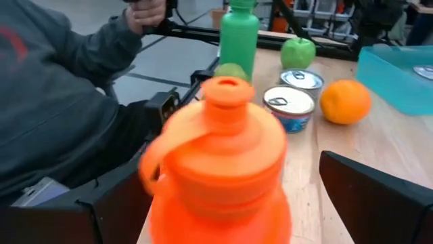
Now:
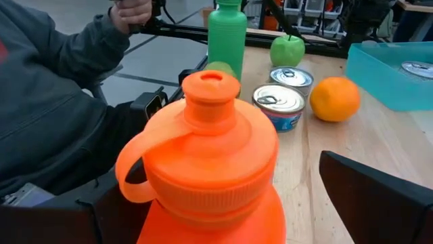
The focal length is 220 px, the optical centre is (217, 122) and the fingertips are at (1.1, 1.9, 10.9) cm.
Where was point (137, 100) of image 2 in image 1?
[151, 99]
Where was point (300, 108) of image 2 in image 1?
[310, 110]
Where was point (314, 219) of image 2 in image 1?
[323, 219]
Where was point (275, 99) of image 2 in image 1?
[285, 100]
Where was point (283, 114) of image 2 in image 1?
[293, 116]
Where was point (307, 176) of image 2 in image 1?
[316, 177]
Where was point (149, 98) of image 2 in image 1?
[164, 98]
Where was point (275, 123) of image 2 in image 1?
[285, 124]
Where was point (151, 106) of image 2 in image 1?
[166, 105]
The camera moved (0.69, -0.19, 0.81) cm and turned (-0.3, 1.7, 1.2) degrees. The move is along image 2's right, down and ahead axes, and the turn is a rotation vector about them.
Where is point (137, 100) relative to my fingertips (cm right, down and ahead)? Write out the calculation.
Match in image 1: (151, 99)
Lens distortion: small
Without the rotation = (151, 99) rotated by (0.3, -1.7, -1.2) degrees = (143, 99)
Shift in x = 143 - 137 = 6 px, too small to triangulate
Depth by eye ≈ 31.2 cm
Right of the camera ≈ -11.5 cm
Down from the camera ≈ -3.1 cm
From the fingertips = (right, down, depth) - fingertips = (-11.5, -3.1, 31.2) - (1.1, 1.9, 10.9) = (-12.6, -5.0, 20.3) cm
Between the fingers? no
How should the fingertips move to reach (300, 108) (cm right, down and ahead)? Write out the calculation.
Match in image 1: (310, 110)
Lens distortion: small
Without the rotation = (310, 110) rotated by (0.3, -1.7, -1.2) degrees = (302, 107)
Shift in x = 302 - 300 = 2 px, too small to triangulate
Depth by eye ≈ 33.1 cm
Right of the camera = (x - centre x) × depth / focal length = (300 - 217) × 33.1 / 220 = 12.5 cm
Down from the camera = (y - centre y) × depth / focal length = (108 - 122) × 33.1 / 220 = -2.1 cm
From the fingertips = (right, down, depth) - fingertips = (12.5, -2.1, 33.1) - (1.1, 1.9, 10.9) = (11.4, -4.0, 22.2) cm
Between the fingers? no
